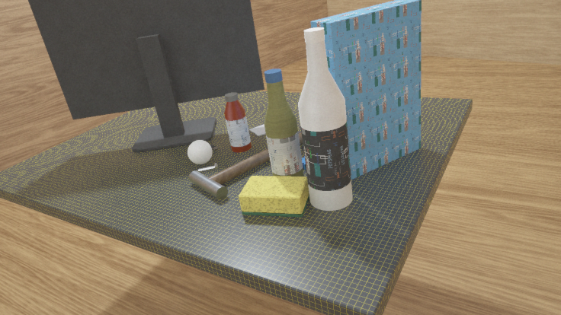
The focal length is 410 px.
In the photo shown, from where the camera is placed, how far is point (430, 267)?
1414mm

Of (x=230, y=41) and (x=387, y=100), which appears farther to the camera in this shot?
(x=230, y=41)

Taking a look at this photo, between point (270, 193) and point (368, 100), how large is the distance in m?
0.246

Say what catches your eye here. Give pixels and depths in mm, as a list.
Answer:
- bottle [281,129]: 717 mm
- ball [200,151]: 910 mm
- box [377,79]: 741 mm

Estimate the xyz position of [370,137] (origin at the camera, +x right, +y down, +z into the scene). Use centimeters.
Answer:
(17.0, -3.9, 77.8)

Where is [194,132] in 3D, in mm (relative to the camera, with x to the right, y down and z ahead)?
(-237, -70, 1112)

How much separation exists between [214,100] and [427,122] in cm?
70.9

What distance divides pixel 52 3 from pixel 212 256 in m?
0.766

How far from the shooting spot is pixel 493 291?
1.289 metres

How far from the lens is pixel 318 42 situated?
60.3cm

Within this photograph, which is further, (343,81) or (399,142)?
(399,142)

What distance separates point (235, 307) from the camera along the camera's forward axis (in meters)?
1.366

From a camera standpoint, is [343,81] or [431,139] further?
[431,139]

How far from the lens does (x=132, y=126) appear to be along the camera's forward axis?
1259 mm

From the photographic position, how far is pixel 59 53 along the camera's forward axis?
1.014m

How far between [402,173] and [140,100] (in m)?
0.702

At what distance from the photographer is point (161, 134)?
113.2 centimetres

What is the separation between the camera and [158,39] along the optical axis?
0.990 meters
